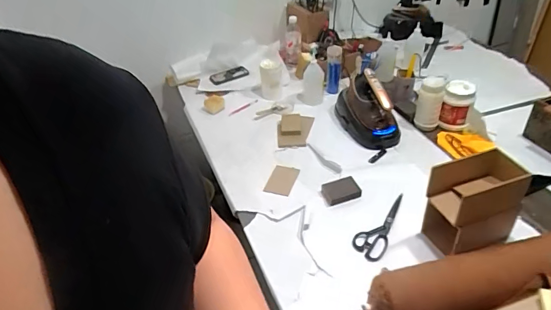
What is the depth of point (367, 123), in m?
1.284
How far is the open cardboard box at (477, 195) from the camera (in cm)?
97.7
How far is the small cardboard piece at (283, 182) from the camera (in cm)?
122.6
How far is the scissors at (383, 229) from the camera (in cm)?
104.7
